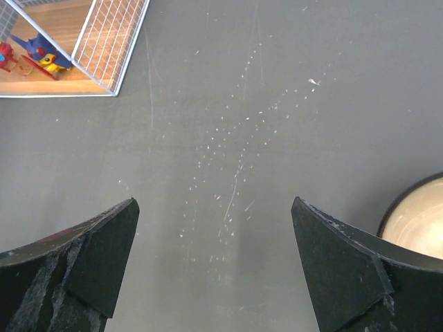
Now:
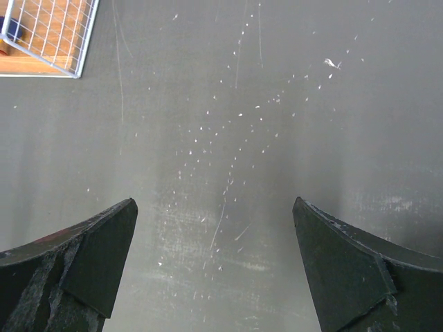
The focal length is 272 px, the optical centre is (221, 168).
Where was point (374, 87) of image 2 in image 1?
[344, 96]
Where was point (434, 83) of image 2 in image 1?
[383, 93]
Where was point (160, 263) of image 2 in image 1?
[181, 235]
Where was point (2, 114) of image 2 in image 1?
[44, 126]
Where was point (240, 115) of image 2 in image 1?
[247, 118]
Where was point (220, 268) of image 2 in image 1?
[232, 234]
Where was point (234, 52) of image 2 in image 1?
[242, 76]
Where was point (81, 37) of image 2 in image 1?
[121, 66]
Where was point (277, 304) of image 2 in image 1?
[280, 258]
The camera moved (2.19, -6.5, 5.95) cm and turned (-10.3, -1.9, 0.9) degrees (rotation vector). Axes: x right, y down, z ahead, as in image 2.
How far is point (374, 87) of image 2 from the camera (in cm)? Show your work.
Match in image 1: (344, 96)
Lens distortion: small
With the camera's turn undone = (344, 96) rotated by (10.3, 1.9, -0.9) degrees = (362, 36)
Parallax in y = 36 − 87 = -51 px
Pixels from centre = 36 − 168 = -132 px
Depth = (focal length × move down − pixels from centre × move ahead) ÷ parallax = (272 × (-6.5) − (-132) × 5.95) ÷ (-51) = (-1768 − (-785.4)) ÷ (-51) = -982.6 ÷ (-51) = 19.3 cm
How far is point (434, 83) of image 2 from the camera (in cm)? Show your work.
Match in image 1: (383, 93)
Lens distortion: small
With the camera's turn undone = (383, 93) rotated by (10.3, 1.9, -0.9) degrees = (406, 32)
Parallax in y = 32 − 83 = -51 px
Pixels from centre = 32 − 168 = -136 px
Depth = (focal length × move down − pixels from centre × move ahead) ÷ parallax = (272 × (-6.5) − (-136) × 5.95) ÷ (-51) = (-1768 − (-809.2)) ÷ (-51) = -958.8 ÷ (-51) = 18.8 cm
